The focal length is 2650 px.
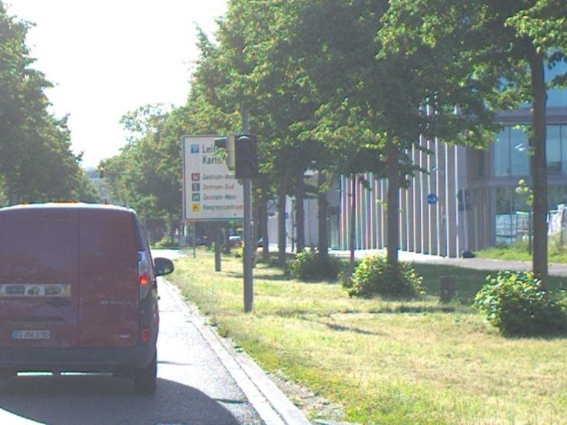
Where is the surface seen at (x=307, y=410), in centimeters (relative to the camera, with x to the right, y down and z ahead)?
(21, 172, 2314)

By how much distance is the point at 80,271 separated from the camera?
23702 millimetres

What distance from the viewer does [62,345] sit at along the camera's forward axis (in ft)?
78.1

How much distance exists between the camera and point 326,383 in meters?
25.9

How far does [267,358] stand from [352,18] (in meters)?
25.4

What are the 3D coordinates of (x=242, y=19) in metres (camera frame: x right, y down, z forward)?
(-1.22, -5.72, 79.22)

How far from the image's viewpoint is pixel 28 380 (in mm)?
24147

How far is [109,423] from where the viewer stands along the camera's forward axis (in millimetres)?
21915

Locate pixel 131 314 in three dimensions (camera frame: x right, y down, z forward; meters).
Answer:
(-1.36, 0.91, 23.73)

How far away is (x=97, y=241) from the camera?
77.9 ft

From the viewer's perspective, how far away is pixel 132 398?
25.1 metres

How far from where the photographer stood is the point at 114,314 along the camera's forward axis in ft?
77.9

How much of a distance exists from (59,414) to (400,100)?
107 feet

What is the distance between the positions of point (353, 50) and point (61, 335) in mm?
32756

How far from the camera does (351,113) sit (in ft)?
222
